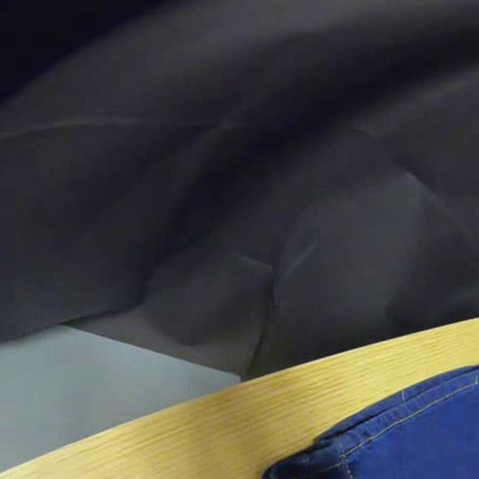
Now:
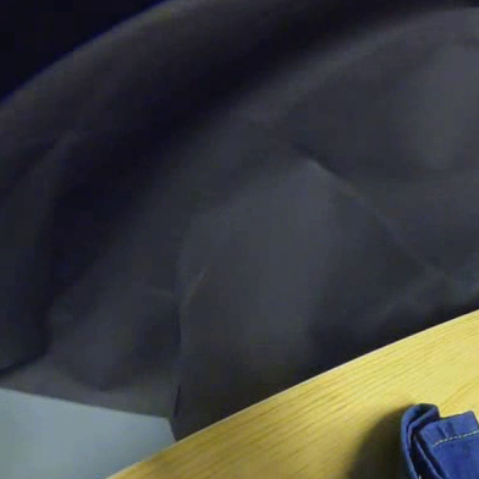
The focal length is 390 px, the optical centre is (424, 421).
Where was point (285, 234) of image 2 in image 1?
[383, 230]
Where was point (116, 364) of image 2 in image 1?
[208, 321]
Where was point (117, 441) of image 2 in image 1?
[182, 391]
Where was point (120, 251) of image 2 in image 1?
[240, 223]
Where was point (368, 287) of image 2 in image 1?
[444, 281]
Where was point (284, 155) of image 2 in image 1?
[390, 168]
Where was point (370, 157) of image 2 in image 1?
[458, 178]
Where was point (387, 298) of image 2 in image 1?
[458, 291]
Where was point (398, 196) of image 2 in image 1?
[477, 211]
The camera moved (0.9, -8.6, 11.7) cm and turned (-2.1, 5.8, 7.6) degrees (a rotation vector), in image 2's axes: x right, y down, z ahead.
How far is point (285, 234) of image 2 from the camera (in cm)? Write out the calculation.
Match in image 1: (383, 230)
Lens distortion: too large to triangulate
Estimated depth ~ 44.0 cm
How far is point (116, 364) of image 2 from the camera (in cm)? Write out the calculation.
Match in image 1: (208, 321)
Lens distortion: too large to triangulate
Estimated depth ~ 59.7 cm
